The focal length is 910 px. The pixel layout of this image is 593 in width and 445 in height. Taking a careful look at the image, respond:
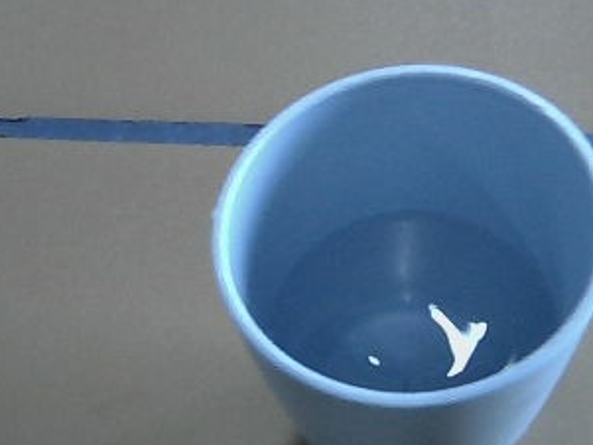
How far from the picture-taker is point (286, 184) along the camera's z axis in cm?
21.1

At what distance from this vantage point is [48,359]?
0.292 metres

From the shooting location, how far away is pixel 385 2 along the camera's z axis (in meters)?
0.361

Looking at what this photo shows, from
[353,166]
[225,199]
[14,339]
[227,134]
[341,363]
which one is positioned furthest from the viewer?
[227,134]

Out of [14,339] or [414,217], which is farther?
[14,339]

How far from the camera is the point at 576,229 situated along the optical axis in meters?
0.197

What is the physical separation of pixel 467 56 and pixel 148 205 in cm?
12.8

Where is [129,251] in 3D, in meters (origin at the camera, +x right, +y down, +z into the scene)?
(-0.058, 0.010, 0.312)

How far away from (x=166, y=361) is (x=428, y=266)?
89 millimetres

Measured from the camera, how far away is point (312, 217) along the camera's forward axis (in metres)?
0.229

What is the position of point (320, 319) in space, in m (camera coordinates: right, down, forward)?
(0.007, 0.028, 0.261)

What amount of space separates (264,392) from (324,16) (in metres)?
0.156

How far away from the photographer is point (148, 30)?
36.8cm

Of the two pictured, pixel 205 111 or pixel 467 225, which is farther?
pixel 205 111

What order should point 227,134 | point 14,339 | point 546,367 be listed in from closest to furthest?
1. point 546,367
2. point 14,339
3. point 227,134

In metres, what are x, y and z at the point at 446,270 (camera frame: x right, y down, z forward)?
(0.042, 0.014, 0.260)

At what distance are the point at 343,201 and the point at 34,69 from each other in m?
0.184

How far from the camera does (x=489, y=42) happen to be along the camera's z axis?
13.54 inches

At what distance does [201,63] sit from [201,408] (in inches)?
5.58

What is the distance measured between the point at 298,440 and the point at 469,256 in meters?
0.074

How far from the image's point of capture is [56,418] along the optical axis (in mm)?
280

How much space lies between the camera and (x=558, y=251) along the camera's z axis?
211 mm

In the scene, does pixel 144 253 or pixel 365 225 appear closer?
pixel 365 225
